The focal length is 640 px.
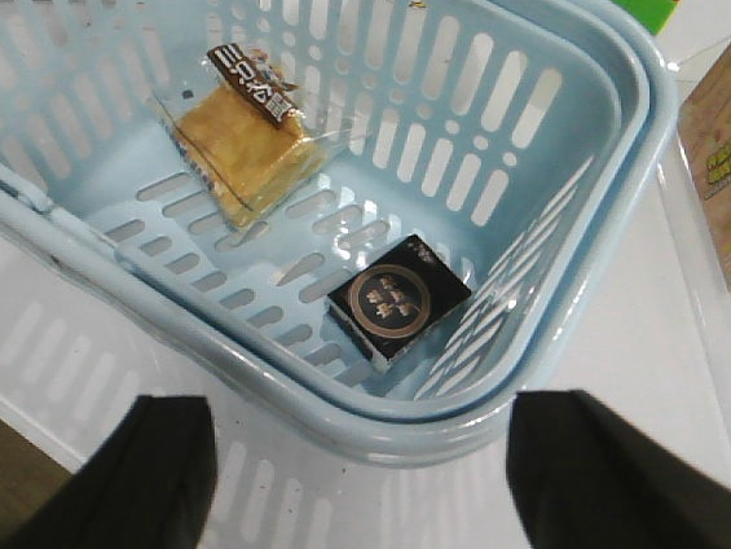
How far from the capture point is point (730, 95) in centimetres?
44.1

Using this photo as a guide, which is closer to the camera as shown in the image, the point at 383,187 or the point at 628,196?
the point at 628,196

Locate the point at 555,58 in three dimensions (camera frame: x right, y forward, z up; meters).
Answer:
(0.089, 0.303, 0.101)

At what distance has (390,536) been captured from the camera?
0.355 meters

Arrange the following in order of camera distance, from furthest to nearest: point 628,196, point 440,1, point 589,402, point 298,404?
point 440,1 > point 628,196 > point 298,404 > point 589,402

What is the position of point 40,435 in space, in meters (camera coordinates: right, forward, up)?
(-0.183, 0.359, -0.091)

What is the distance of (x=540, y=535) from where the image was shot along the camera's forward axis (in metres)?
0.098

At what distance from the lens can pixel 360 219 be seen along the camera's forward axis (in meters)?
0.437

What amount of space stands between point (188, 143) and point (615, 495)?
360 mm

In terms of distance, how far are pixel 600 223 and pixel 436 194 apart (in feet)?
0.619

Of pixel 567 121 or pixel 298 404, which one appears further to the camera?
pixel 567 121

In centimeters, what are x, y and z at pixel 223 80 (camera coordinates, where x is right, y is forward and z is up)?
(-8.9, 39.5, 12.0)

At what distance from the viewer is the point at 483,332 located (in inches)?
10.45

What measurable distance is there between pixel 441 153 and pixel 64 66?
8.79 inches

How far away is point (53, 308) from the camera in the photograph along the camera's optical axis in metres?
0.390

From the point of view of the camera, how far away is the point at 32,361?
374mm

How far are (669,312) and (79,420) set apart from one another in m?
0.379

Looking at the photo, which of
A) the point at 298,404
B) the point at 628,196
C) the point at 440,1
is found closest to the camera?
the point at 298,404

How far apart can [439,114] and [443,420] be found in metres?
0.220

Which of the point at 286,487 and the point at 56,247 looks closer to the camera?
the point at 56,247

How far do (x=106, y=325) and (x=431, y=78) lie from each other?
0.795ft

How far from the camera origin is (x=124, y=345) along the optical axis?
38.5 centimetres

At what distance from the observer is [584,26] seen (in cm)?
28.8
